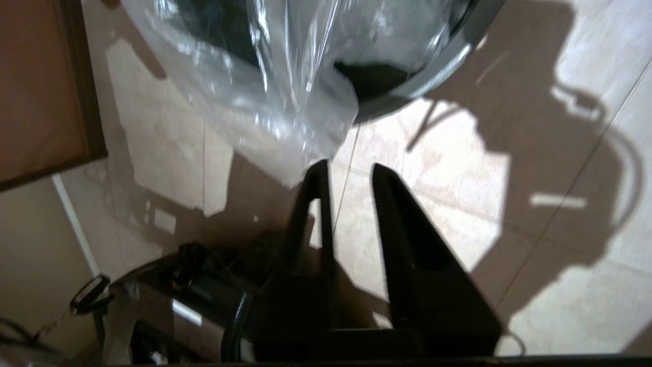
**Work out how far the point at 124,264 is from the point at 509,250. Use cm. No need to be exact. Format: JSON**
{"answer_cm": 102}

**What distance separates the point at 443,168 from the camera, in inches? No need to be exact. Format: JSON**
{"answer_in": 19}

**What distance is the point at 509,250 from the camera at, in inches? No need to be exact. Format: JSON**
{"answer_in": 20}

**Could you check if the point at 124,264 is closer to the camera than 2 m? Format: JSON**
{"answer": true}

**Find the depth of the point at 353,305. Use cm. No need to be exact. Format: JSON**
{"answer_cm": 67}

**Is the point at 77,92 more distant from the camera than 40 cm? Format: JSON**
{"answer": true}

